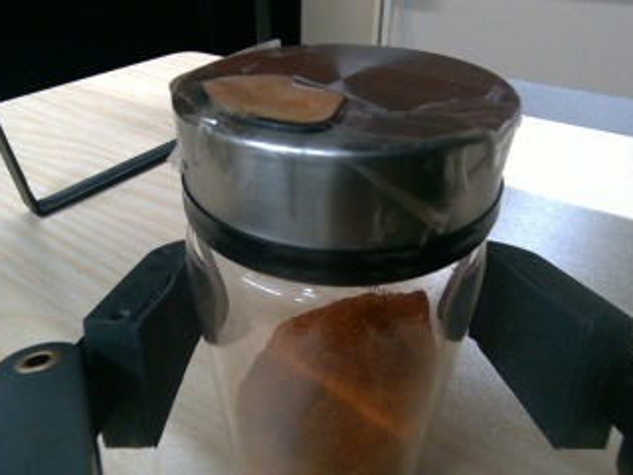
Along the optical axis, the surface at [165, 171] is offset behind the jar at [347, 377] by 0.273 metres.
The estimated depth of the surface at [101, 200] from the camera is 0.309 metres.
The z-distance from the camera to the surface at [345, 212] is 0.060 metres.
Seen from the camera, of the surface at [376, 210] and the surface at [517, 406] the further one is the surface at [517, 406].
As the crow flies, the surface at [101, 200] to the jar at [347, 377] is 0.290 metres.
